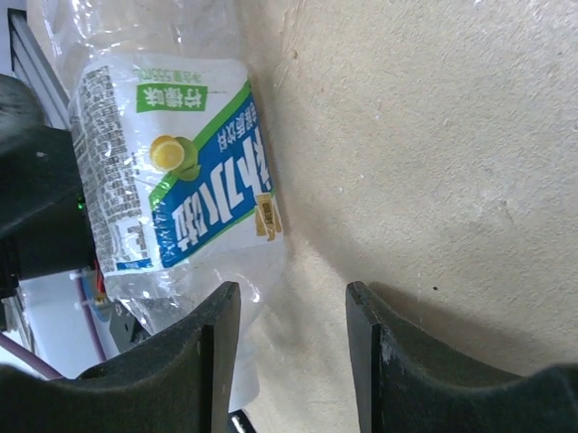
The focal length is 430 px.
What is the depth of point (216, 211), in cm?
15.2
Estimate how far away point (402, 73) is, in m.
0.124
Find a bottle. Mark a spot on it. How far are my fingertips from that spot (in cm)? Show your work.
Where the fingertips would meet: pixel (292, 289), depth ≈ 15.0 cm
Bottle: pixel (150, 67), depth ≈ 14.1 cm
Ahead = object depth - fingertip depth = 14.1 - 15.0 = -0.9 cm
Right of the fingertips ≈ -4.7 cm
Down from the fingertips ≈ -7.4 cm
Total distance = √(ahead² + right² + down²) = √((-0.9)² + (-4.7)² + (-7.4)²) = 8.8 cm
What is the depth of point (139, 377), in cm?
6.9
